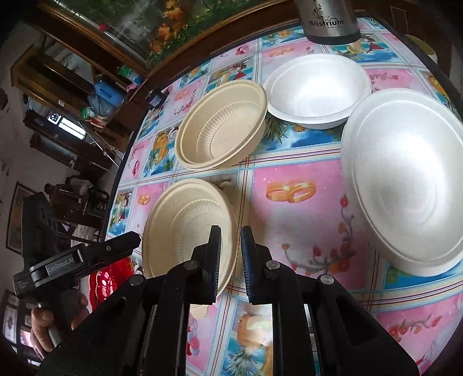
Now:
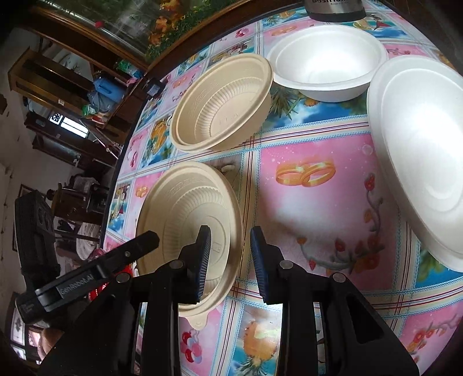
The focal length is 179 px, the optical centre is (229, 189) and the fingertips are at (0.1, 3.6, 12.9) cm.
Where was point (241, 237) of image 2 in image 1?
[236, 242]
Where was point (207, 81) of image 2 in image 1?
[209, 102]
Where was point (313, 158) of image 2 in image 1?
[298, 179]
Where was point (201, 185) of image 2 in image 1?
[202, 198]
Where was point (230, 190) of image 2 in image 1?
[227, 204]
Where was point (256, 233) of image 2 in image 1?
[248, 239]
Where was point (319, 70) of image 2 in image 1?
[309, 99]
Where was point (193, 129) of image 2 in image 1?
[195, 146]
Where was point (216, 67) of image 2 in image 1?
[218, 89]
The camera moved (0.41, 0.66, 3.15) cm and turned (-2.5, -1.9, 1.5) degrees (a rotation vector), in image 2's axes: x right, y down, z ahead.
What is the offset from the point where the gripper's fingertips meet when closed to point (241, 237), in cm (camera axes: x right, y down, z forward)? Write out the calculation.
Same point in image 1: (236, 242)
Lens distortion: small
Corrected for the turn = (236, 242) rotated by (2.5, 1.9, -1.5) degrees = (243, 233)
Shift in y = 233 - 237 = -4 px, too small to triangulate
Depth by eye ≈ 11.7 cm
Right of the camera = (x - centre x) × depth / focal length = (241 - 229) × 11.7 / 179 = 0.8 cm
Down from the camera = (y - centre y) × depth / focal length = (237 - 189) × 11.7 / 179 = 3.1 cm
From the fingertips = (right, down, depth) - fingertips = (0.8, 3.1, 11.7) - (0.1, 3.6, 12.9) = (0.7, -0.5, -1.2) cm
Between the fingers? yes
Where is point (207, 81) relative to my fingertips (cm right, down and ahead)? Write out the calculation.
Same point in image 1: (209, 102)
Lens distortion: too large to triangulate
Depth by eye ≈ 21.7 cm
Right of the camera ≈ -3.1 cm
Down from the camera ≈ -15.0 cm
From the fingertips = (right, down, depth) - fingertips = (-3.1, -15.0, 21.7) - (0.1, 3.6, 12.9) = (-3.2, -18.6, 8.8) cm
Between the fingers? no
